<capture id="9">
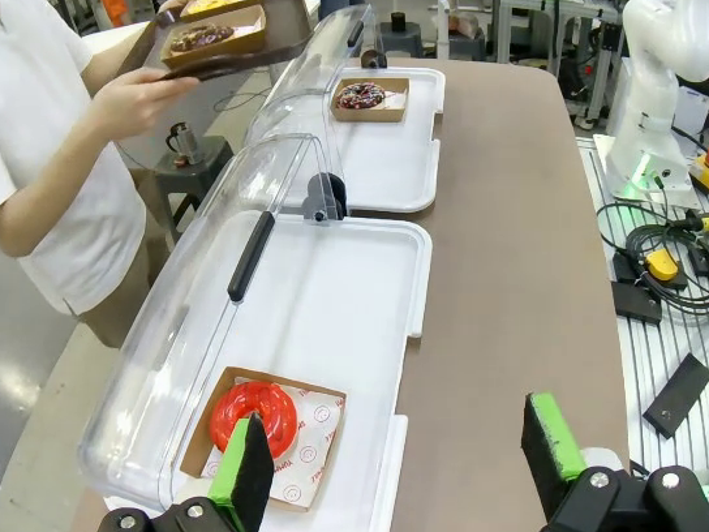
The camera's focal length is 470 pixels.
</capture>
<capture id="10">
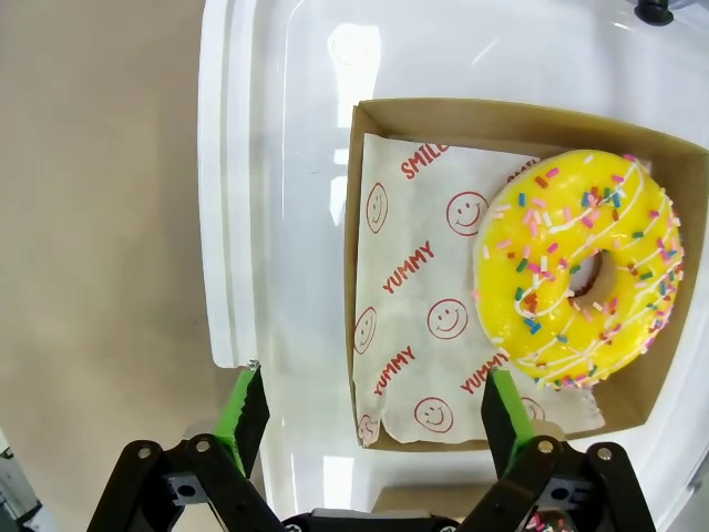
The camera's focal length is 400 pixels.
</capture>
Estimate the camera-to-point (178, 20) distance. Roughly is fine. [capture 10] approximately 0.14 meters
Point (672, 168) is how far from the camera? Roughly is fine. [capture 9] approximately 0.84 meters
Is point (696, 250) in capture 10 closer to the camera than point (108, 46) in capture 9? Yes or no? yes
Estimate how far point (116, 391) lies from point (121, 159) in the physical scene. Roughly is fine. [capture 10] approximately 0.13 meters
